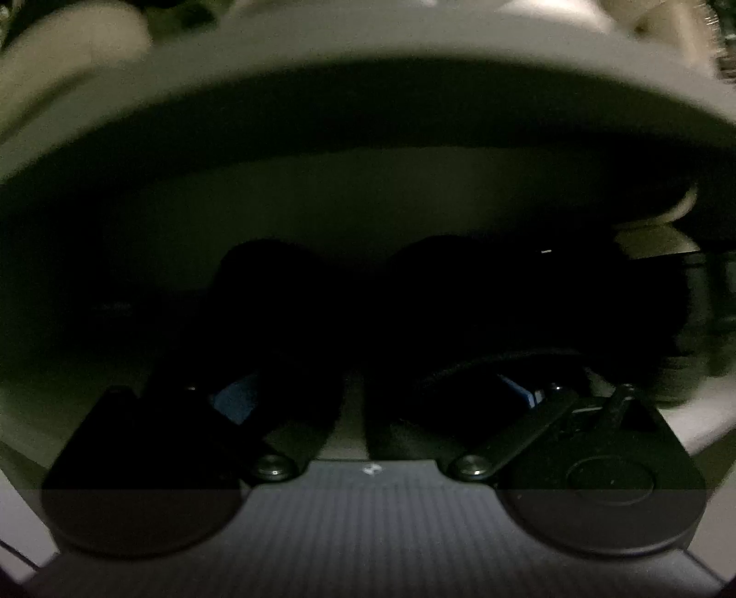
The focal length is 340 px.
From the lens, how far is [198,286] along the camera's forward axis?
39.1cm

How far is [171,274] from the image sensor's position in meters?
0.389
